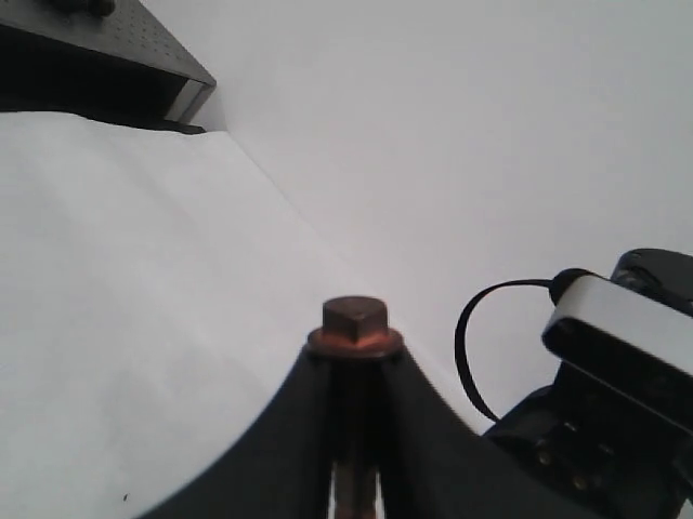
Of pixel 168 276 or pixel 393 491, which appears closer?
pixel 393 491

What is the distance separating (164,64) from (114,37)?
7.2 centimetres

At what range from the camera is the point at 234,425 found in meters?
0.389

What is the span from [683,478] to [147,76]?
26.74 inches

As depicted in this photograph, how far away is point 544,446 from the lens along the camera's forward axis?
193 millimetres

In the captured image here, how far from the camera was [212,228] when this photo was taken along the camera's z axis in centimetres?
58.5

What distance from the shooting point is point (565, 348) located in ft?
0.613

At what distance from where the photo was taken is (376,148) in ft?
2.419

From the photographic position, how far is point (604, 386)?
20.1 cm

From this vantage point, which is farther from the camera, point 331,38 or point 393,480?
point 331,38

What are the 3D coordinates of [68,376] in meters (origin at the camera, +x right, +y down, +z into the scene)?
(-0.166, 0.084, 0.322)

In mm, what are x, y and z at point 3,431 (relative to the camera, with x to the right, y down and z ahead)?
(-173, 99, 271)

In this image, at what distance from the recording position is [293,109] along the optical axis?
0.777m

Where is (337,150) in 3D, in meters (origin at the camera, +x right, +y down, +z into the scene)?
(-0.014, -0.122, 0.760)

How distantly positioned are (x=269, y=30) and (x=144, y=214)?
389 mm

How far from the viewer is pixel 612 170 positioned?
2.071 ft

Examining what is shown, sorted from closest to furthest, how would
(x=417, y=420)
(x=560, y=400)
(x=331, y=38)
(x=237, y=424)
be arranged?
(x=417, y=420) < (x=560, y=400) < (x=237, y=424) < (x=331, y=38)

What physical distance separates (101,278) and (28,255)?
51mm

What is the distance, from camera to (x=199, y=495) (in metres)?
0.064

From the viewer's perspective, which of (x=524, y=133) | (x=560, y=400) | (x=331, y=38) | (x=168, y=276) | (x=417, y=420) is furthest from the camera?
(x=331, y=38)

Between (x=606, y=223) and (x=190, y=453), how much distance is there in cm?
52.9

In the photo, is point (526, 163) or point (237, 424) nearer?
point (237, 424)

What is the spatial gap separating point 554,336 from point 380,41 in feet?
1.983
